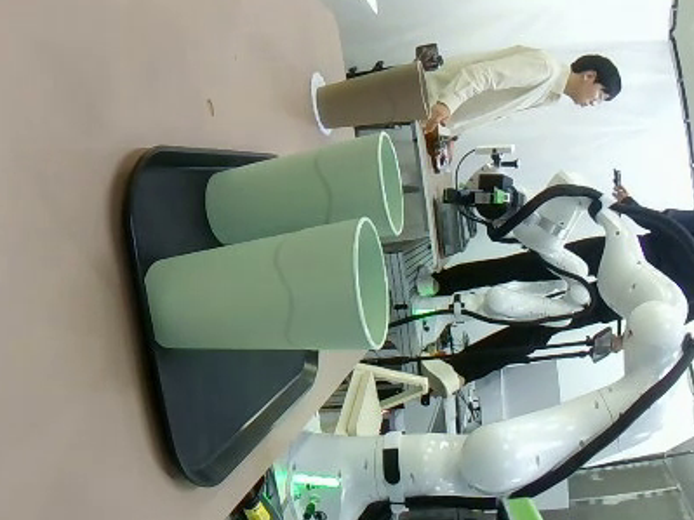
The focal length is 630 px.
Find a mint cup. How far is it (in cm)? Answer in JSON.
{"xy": [301, 291], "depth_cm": 36.9}
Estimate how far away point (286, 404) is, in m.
0.665
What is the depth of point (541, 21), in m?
3.497
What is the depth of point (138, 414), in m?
0.406
